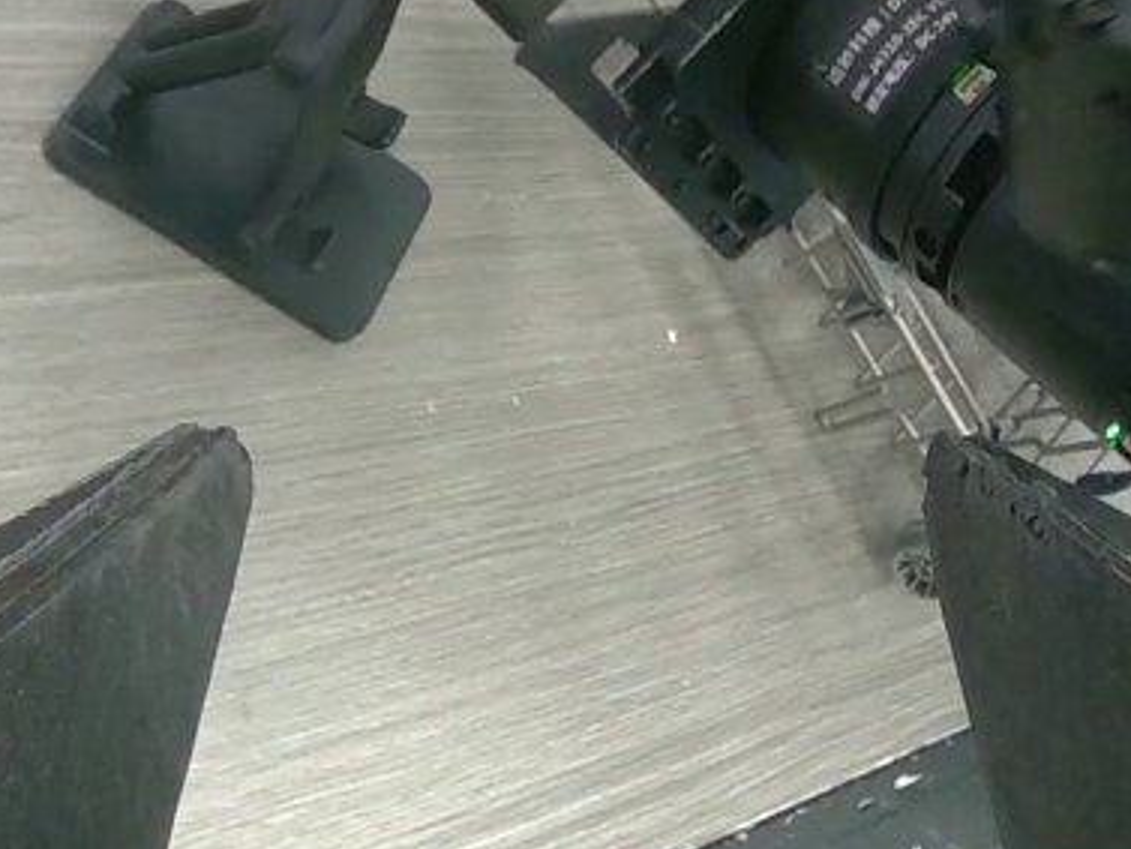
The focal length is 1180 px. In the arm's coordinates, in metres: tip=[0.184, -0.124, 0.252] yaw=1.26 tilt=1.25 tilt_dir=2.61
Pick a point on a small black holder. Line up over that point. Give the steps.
Small black holder: at (229, 127)
Where the gripper would land: (125, 589)
Error right in the picture ≈ 0.013 m
Error up in the picture ≈ 0.147 m
Picture right, in the arm's axes = (cos(yaw), sin(yaw)) = (cos(1.26), sin(1.26)) = (0.306, 0.952)
Picture up, in the arm's axes = (-sin(yaw), cos(yaw)) = (-0.952, 0.306)
Move = error right × picture right + error up × picture up = 0.013 × (0.306, 0.952) + 0.147 × (-0.952, 0.306) = (-0.136, 0.057) m
Goal = tip + move = (0.184, -0.124) + (-0.136, 0.057) = (0.048, -0.067) m
Length of the move = √((-0.136)² + 0.057²) = 0.147 m
Lined up to begin with (within 0.02 m)? 0.147 ≥ 0.02, so no
